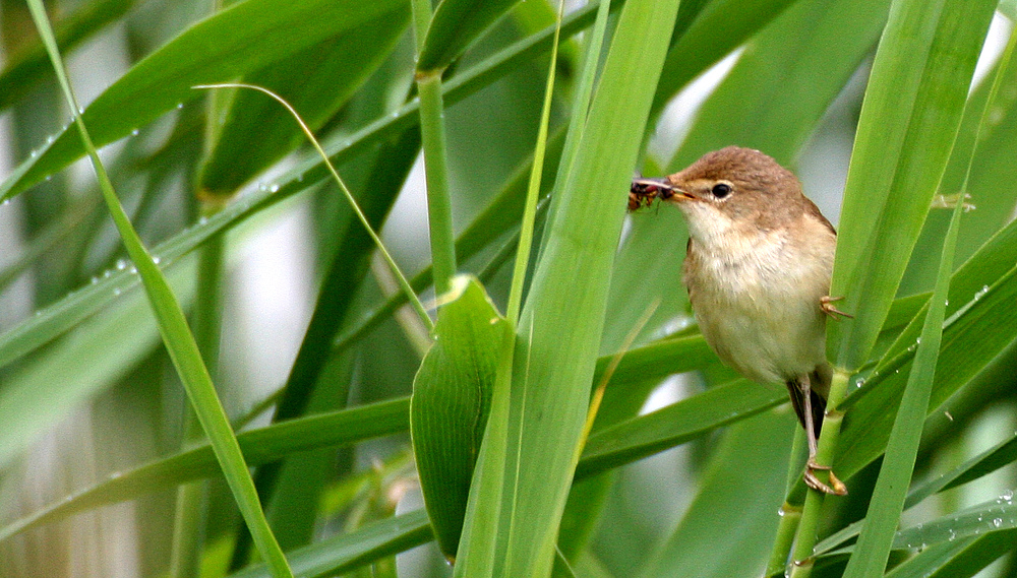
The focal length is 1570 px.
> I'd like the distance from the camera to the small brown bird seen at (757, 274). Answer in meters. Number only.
0.476
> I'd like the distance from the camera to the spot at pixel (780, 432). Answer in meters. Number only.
0.509
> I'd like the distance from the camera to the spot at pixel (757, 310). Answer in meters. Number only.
0.472
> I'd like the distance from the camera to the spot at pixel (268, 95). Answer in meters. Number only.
0.432
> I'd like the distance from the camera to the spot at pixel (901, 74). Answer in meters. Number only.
0.324
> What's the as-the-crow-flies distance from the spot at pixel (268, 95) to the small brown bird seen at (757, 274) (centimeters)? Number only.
15.6
